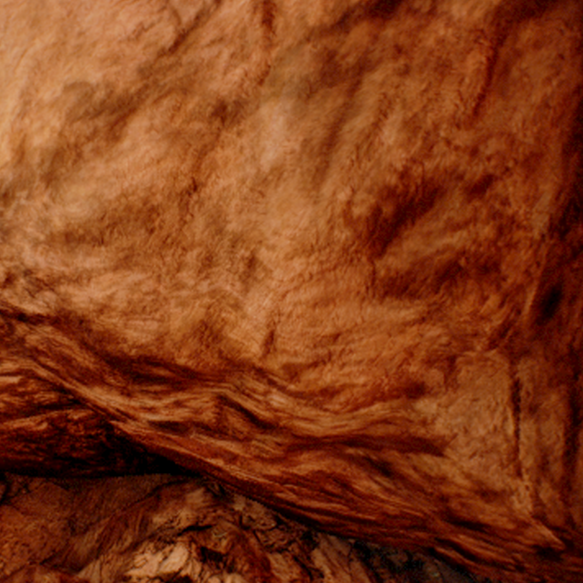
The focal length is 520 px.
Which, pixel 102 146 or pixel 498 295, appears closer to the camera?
pixel 102 146

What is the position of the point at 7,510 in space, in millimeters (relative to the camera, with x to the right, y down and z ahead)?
(-8853, 6817, 15219)

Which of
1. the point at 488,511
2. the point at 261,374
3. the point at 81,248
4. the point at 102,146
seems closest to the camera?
the point at 102,146

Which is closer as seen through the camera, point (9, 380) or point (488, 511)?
point (488, 511)

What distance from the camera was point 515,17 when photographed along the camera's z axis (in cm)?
720

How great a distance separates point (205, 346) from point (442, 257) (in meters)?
3.52

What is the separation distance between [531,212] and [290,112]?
136 inches

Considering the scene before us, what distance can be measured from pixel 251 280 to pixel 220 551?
8.22m

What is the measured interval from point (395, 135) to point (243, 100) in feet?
6.63

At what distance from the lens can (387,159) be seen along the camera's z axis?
6.80 metres

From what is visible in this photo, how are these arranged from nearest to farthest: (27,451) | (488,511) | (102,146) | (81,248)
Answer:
(102,146)
(81,248)
(488,511)
(27,451)

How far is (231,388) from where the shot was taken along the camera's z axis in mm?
8598

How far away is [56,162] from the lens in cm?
654

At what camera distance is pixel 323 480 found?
1044cm

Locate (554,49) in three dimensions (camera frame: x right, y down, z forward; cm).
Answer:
(324, -307, 722)

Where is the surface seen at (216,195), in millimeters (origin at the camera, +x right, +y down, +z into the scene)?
(-1048, -1314, 7057)

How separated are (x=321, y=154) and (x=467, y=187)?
1.97 m

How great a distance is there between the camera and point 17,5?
22.4 feet

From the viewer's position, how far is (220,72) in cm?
695

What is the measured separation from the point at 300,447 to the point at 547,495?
378cm

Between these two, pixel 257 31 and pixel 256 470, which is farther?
pixel 256 470

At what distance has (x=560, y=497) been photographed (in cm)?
867

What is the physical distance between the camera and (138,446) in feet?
46.7
